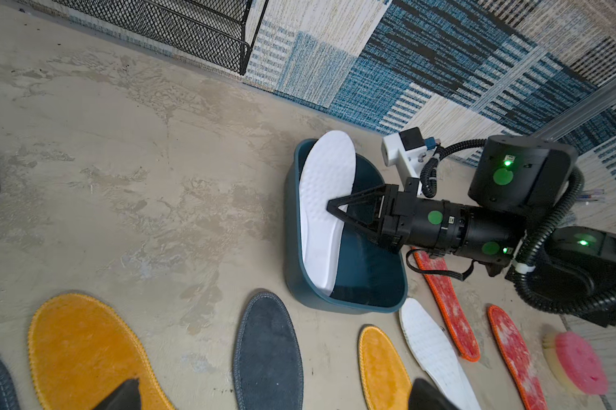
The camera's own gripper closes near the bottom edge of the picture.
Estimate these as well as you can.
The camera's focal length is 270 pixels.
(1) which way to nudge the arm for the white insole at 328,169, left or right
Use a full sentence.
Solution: The lateral correction needed for the white insole at 328,169 is to the right.
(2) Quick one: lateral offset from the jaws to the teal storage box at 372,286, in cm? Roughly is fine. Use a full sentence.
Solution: To line the gripper up with the teal storage box at 372,286, it needs to move 14 cm to the right.
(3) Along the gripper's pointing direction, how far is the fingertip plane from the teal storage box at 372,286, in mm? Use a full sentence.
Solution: In the gripper's forward direction, the gap from the tips to the teal storage box at 372,286 measures 268 mm.
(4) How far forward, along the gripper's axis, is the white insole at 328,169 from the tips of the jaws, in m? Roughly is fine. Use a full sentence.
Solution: Ignoring sideways offset, the white insole at 328,169 is ahead of the fingertips along the gripper's pointing direction by 0.34 m.
